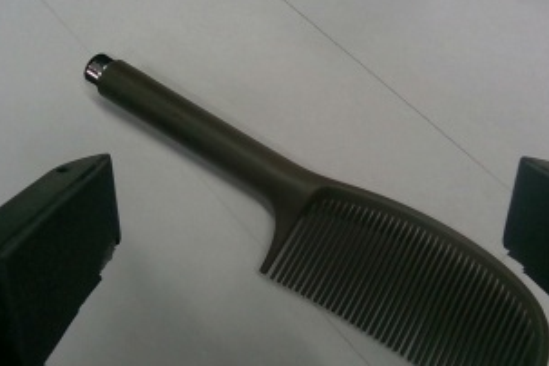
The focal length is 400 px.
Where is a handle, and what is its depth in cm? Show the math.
Location: (279, 180)
Edges: (87, 68), (305, 197)
Apparent size = sqrt((305 - 87)**2 + (197 - 68)**2) = 253 px
Actual size ~ 11.1 cm
Depth = focal length * actual size / apparent size = 400 * 11.1 / 253 = 17.5 cm
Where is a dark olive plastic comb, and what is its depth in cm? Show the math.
Location: (363, 254)
Edges: (277, 280), (336, 181)
Apparent size = sqrt((336 - 277)**2 + (280 - 181)**2) = 115 px
Actual size ~ 4.6 cm
Depth = focal length * actual size / apparent size = 400 * 4.6 / 115 = 16.0 cm
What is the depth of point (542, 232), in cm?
8.3
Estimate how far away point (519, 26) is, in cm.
19.0
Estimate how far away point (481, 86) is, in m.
0.18
